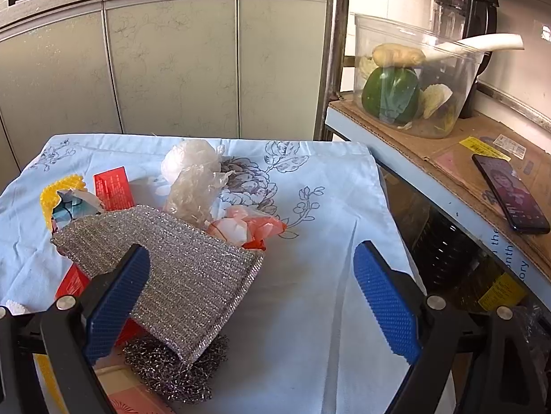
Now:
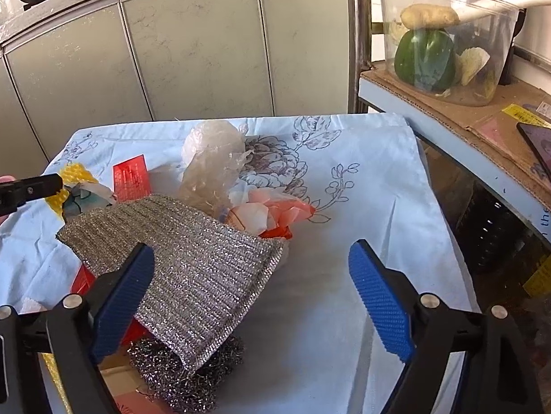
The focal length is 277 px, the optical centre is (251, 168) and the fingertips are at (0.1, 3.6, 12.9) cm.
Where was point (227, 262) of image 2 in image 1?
[216, 268]
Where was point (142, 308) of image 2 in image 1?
[139, 308]
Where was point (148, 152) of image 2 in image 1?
[126, 164]
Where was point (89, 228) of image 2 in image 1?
[83, 234]
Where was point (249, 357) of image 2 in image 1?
[230, 355]
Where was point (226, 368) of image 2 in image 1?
[214, 364]
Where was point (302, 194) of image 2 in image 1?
[272, 213]
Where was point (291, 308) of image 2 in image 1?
[266, 312]
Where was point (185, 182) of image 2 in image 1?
[172, 196]
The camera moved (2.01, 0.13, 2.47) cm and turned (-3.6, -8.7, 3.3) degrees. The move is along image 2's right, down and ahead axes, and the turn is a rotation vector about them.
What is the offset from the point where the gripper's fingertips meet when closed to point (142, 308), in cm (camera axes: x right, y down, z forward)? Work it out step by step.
Match in image 1: (139, 308)
Lens distortion: large, but it mostly cancels out here
Without the rotation = (139, 308) rotated by (3.6, 8.7, -3.3) degrees = (195, 286)
Parallax in x = 195 - 142 = 53 px
Pixels from centre = 195 - 251 = -56 px
Depth = (focal length * move right - pixels from centre * move ahead) / parallax = (277 * 2.01 - (-56) * 2.47) / 53 = (556.77 - (-138.32)) / 53 = 695.09 / 53 = 13.1 cm
Right of the camera ≈ -6.0 cm
Down from the camera ≈ 7.7 cm
Offset = (right, down, depth) - fingertips = (-6.0, 7.7, 13.1) - (0.1, 3.6, 12.9) = (-6.1, 4.1, 0.2) cm
Between the fingers? no
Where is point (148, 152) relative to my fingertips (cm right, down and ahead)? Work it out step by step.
Match in image 1: (126, 164)
Lens distortion: too large to triangulate
Estimated depth ≈ 34.9 cm
Right of the camera ≈ -13.7 cm
Down from the camera ≈ -2.2 cm
Offset = (right, down, depth) - fingertips = (-13.7, -2.2, 34.9) - (0.1, 3.6, 12.9) = (-13.8, -5.8, 22.0) cm
Between the fingers? no
